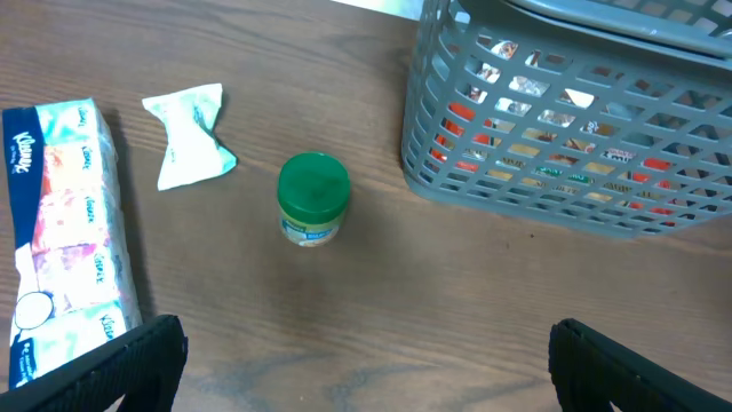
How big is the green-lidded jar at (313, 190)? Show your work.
True span ≈ 9.3 cm
Opposite edges: (313, 152), (313, 245)
Span in the image = 245 − 152 = 93 px
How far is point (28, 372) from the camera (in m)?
0.255
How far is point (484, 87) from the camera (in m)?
0.267
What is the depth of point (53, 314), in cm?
27.4
